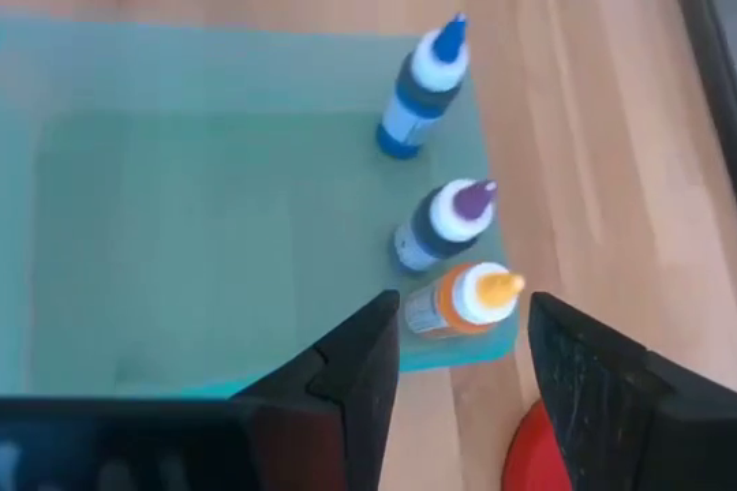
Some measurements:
Ranking the objects by how close they appear to the image's bottom edge, closest first, does the orange bottle @ [466, 302] rank above the blue-tipped bottle @ [431, 74]? -> yes
If the image is revealed gradually from the bottom up, which of the blue-tipped bottle @ [431, 74] or the orange bottle @ [466, 302] appears first? -> the orange bottle
